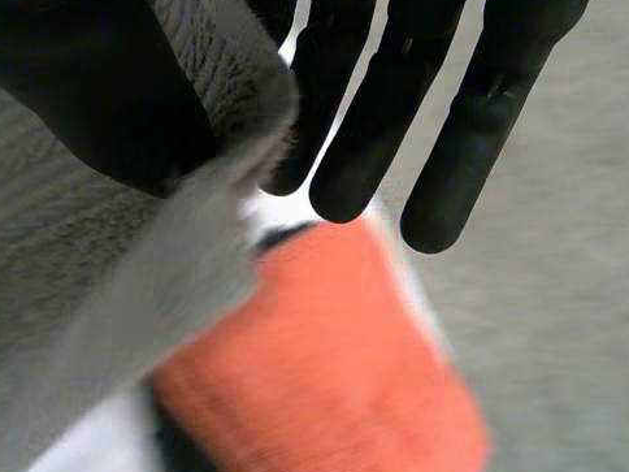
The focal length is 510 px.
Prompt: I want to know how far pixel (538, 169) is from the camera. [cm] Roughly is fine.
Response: About 56 cm from the camera.

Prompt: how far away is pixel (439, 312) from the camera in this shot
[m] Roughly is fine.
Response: That's 0.66 m.

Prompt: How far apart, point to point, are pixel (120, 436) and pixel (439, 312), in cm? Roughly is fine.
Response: Roughly 46 cm.

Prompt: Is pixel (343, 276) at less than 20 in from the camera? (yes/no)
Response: yes

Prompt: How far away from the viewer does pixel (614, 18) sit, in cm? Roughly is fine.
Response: 50 cm or so.

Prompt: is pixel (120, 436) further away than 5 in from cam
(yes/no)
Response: yes

